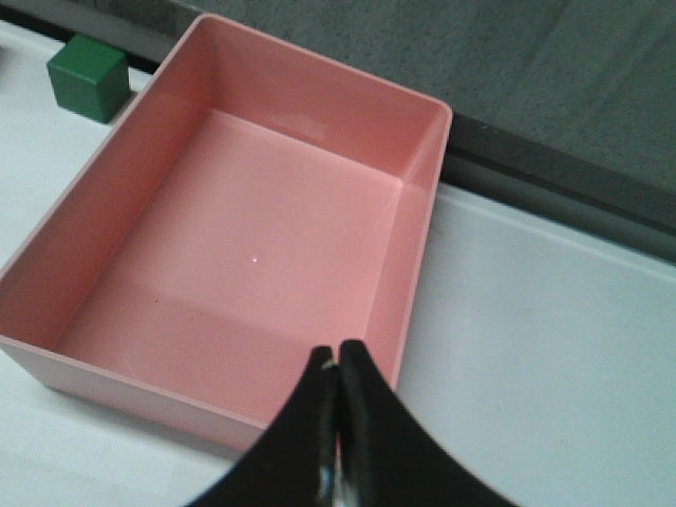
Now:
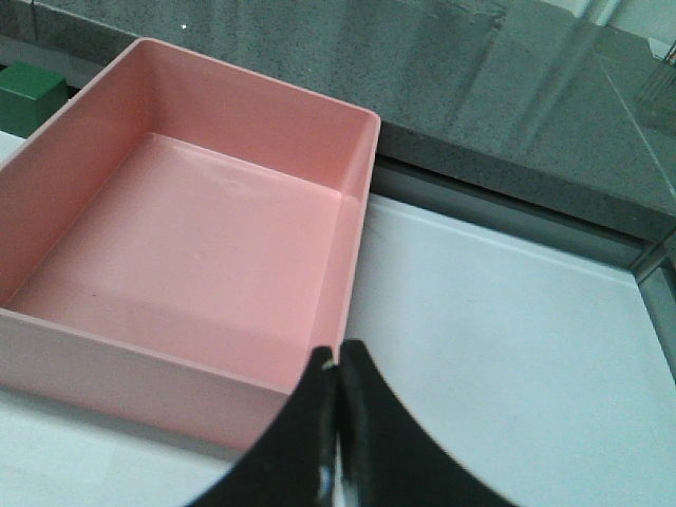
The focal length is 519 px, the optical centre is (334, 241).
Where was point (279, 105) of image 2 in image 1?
[345, 91]
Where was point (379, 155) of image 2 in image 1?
[449, 147]
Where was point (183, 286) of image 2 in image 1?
[241, 290]
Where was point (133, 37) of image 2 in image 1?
[195, 12]
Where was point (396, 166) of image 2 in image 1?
[465, 155]
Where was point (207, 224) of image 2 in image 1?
[265, 219]
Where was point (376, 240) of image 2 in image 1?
[437, 237]
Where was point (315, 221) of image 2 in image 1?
[374, 214]
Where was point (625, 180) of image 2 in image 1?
out of view
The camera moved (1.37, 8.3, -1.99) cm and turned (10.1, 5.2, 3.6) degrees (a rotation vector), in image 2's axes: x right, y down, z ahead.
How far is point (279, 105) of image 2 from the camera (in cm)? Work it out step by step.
In image 1: (345, 91)
Lens distortion: small
Without the rotation = (345, 91) rotated by (-10.1, -5.2, -3.6) degrees = (292, 187)
Shift in y = 187 − 105 = 82 px
Pixels from centre = 187 − 241 = -54 px
Depth = (focal length × move down − pixels from centre × move ahead) ÷ shift = (519 × 8.3 − (-54) × (-1.99)) ÷ 82 = (4307.7 − 107.46) ÷ 82 = 4200.24 ÷ 82 = 51.2 cm
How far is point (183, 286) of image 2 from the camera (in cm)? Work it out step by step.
In image 1: (241, 290)
Lens distortion: small
Without the rotation = (241, 290) rotated by (-10.1, -5.2, -3.6) degrees = (194, 395)
Shift in y = 395 − 286 = 109 px
Pixels from centre = 395 − 241 = 154 px
Depth = (focal length × move down − pixels from centre × move ahead) ÷ shift = (519 × 8.3 − 154 × (-1.99)) ÷ 109 = (4307.7 − (-306.46)) ÷ 109 = 4614.16 ÷ 109 = 42.3 cm
